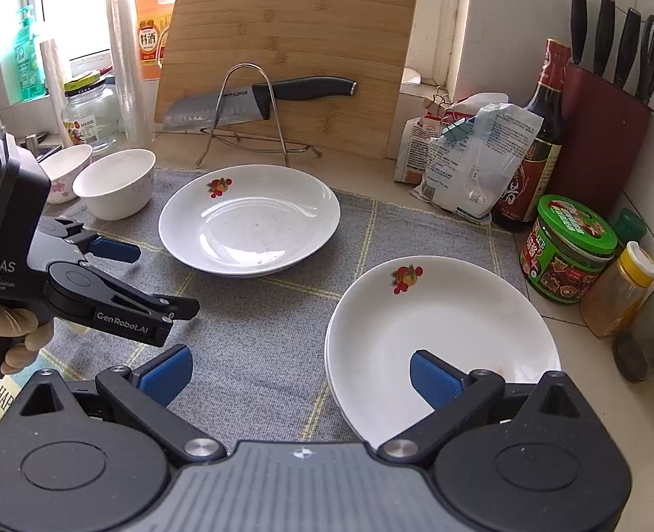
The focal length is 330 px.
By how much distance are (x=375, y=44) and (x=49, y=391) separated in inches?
16.30

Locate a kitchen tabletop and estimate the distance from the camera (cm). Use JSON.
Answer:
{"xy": [372, 175], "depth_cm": 45.2}

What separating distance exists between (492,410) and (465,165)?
1.112 ft

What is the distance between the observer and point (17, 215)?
0.367 ft

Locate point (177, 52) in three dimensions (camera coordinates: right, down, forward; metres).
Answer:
(-0.215, -0.320, 0.392)

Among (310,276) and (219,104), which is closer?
(310,276)

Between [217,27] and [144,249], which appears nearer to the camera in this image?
[144,249]

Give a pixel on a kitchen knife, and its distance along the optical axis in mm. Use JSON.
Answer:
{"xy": [246, 101], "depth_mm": 384}

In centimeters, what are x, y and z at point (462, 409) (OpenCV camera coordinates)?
(3.2, 3.3, 6.8)

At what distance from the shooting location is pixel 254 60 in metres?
0.371

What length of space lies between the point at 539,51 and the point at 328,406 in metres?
0.488

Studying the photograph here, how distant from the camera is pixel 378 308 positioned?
270 millimetres

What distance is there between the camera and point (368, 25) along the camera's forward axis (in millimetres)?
319

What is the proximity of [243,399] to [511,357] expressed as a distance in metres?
0.212

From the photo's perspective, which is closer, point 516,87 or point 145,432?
point 145,432

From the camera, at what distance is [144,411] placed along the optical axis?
2.42 inches

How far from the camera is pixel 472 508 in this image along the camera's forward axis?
37 mm

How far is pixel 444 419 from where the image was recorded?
0.214 feet

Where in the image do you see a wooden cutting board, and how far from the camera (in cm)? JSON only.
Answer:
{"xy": [291, 56], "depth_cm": 35.7}

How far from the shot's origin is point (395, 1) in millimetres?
299
